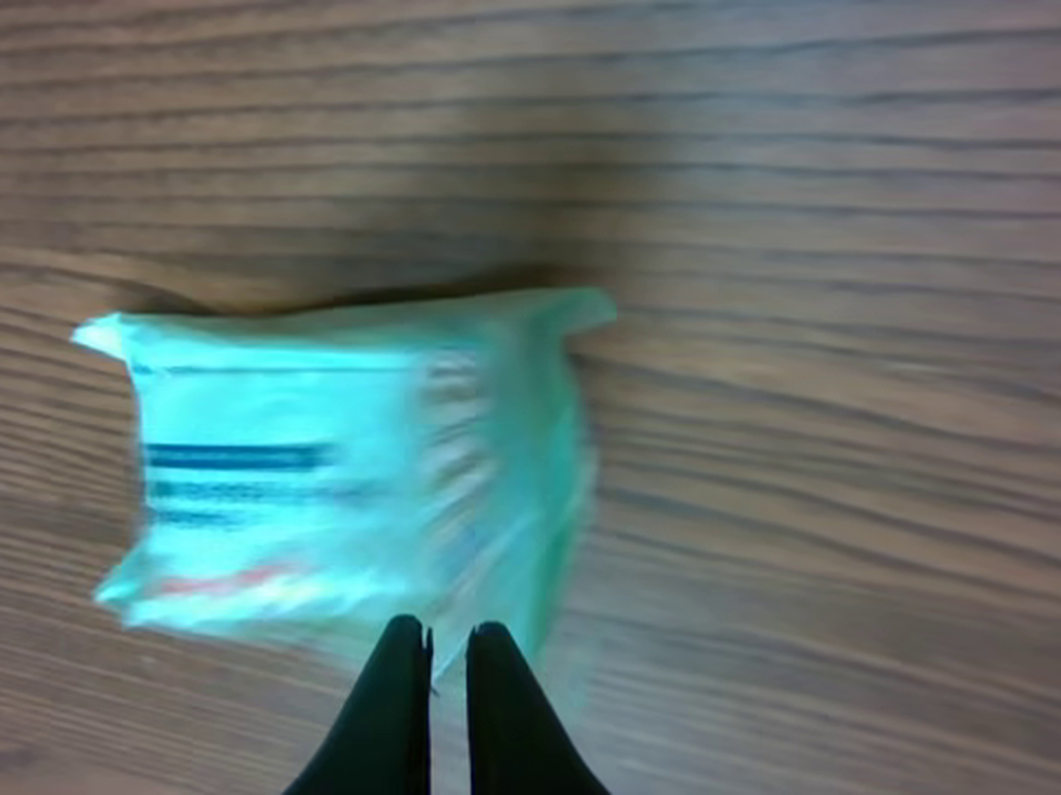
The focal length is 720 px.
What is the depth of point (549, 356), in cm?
16.2
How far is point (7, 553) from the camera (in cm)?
21.2
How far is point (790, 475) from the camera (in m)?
0.165
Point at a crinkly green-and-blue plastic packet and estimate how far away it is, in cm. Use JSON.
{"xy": [370, 456], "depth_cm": 15.2}
